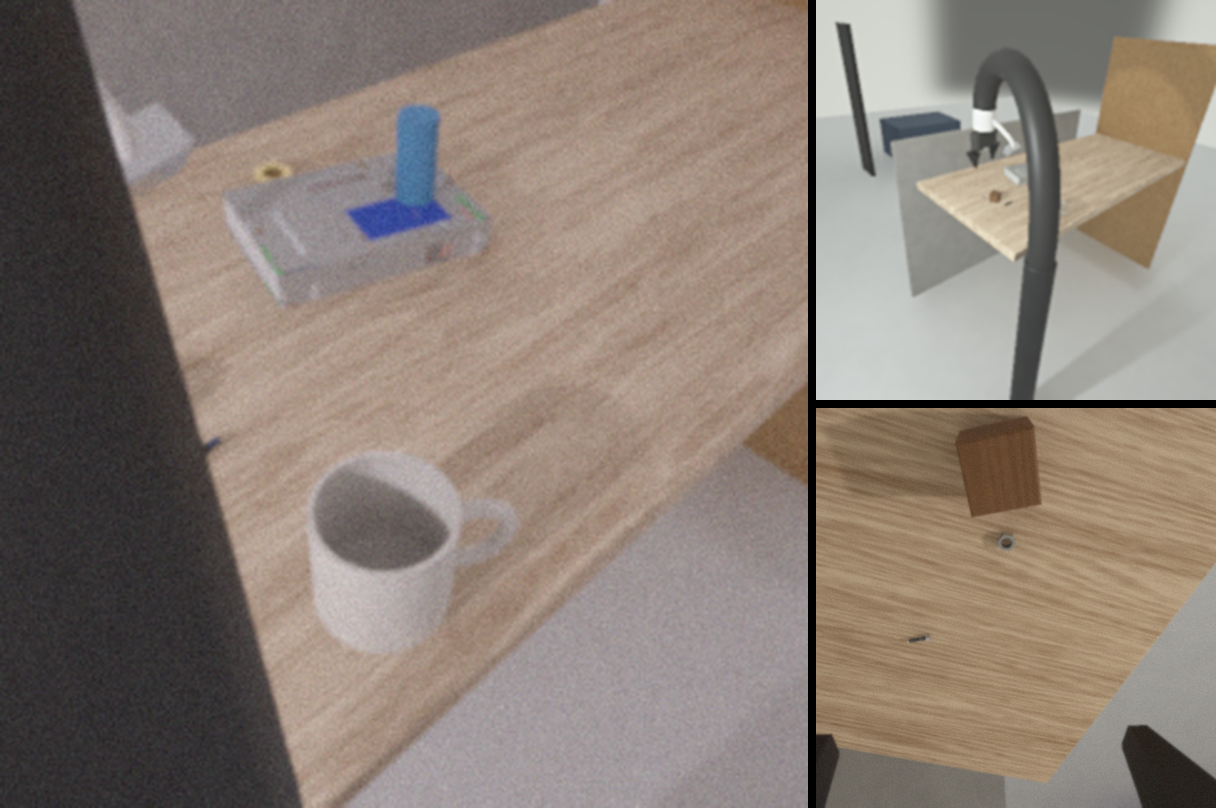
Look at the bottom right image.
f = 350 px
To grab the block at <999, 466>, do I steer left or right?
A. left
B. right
B.
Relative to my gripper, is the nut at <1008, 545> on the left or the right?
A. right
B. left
A.
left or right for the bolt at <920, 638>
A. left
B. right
A.
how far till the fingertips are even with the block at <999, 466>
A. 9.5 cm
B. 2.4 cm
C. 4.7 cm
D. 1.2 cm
A.
